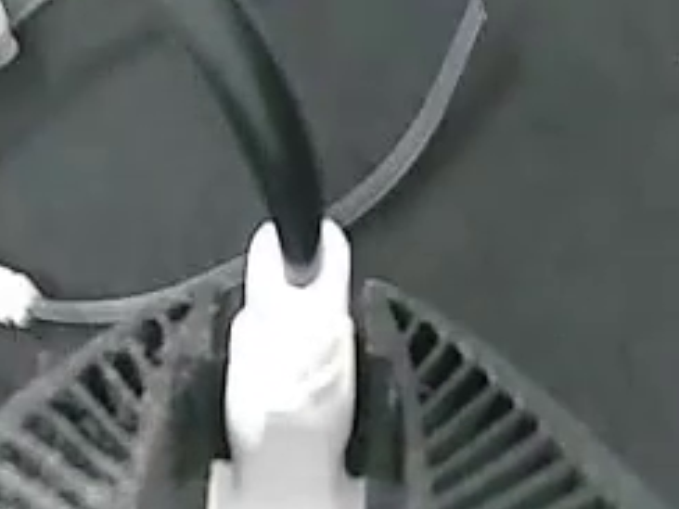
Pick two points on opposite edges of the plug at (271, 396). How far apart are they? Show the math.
Actual span ≈ 1.2 cm
Opposite edges: (224, 396), (354, 396)
Apparent span = 354 − 224 = 130 px
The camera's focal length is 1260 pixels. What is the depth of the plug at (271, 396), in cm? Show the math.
Depth = focal length × actual span / apparent span = 1260 × 1.2 / 130 = 11.6 cm
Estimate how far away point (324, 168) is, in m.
0.260
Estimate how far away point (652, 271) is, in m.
0.236
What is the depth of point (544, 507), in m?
0.095
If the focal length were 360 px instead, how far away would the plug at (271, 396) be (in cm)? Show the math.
Depth = focal length × actual span / apparent span = 360 × 1.2 / 130 = 3.3 cm
